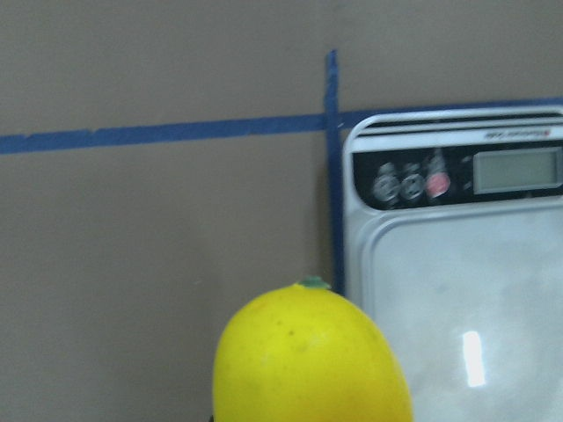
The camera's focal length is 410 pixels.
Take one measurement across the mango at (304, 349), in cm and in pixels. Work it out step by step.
Physical span ≈ 6.0 cm
Edges: (216, 349), (390, 349)
Apparent span = 390 - 216 = 174 px
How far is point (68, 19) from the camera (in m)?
0.236
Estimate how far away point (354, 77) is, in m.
0.255
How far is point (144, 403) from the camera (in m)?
0.251
